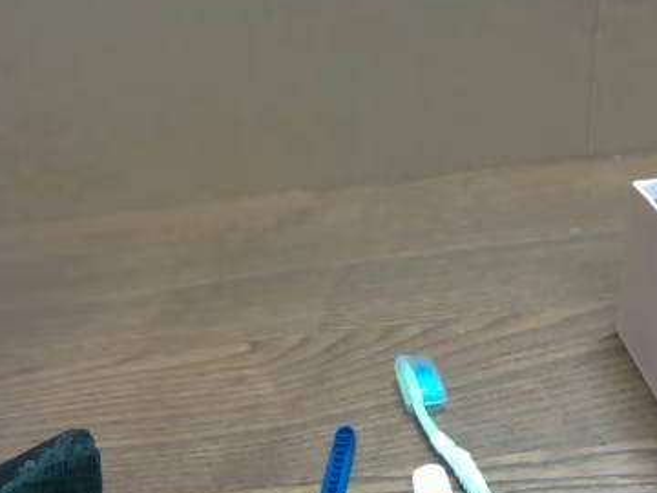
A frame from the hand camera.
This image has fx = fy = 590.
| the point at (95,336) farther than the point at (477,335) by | 2.6in |
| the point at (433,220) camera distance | 20.6in |
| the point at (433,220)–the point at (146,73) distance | 11.6in |
